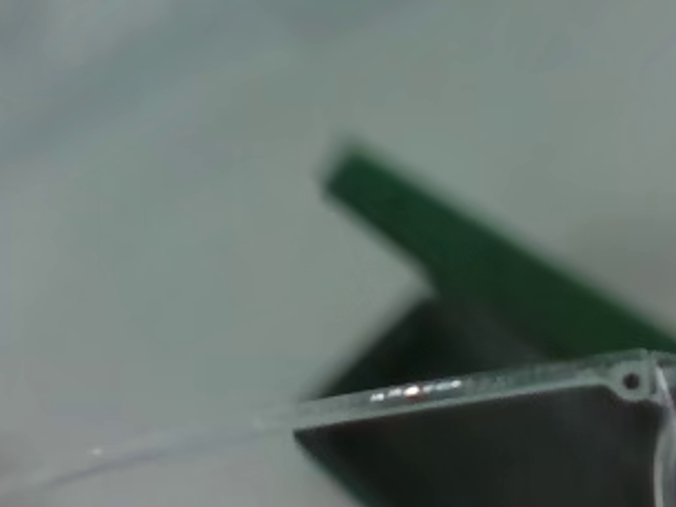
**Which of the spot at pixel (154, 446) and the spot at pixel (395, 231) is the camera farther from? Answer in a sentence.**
From the camera's viewpoint, the farther of the spot at pixel (154, 446) and the spot at pixel (395, 231) is the spot at pixel (154, 446).

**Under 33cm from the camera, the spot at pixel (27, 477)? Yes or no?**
No.

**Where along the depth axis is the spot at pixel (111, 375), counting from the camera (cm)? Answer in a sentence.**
The distance from the camera to the spot at pixel (111, 375) is 46.5cm.

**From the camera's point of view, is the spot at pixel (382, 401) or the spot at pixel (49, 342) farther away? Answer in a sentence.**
Comparing the spot at pixel (49, 342) with the spot at pixel (382, 401), the object at greater depth is the spot at pixel (49, 342).

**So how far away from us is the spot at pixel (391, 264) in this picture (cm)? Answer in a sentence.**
Measured from the camera, the spot at pixel (391, 264) is 44.8cm away.

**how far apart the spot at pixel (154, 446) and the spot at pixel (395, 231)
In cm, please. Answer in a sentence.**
A string stretched from the spot at pixel (154, 446) to the spot at pixel (395, 231) would measure 12.8cm.

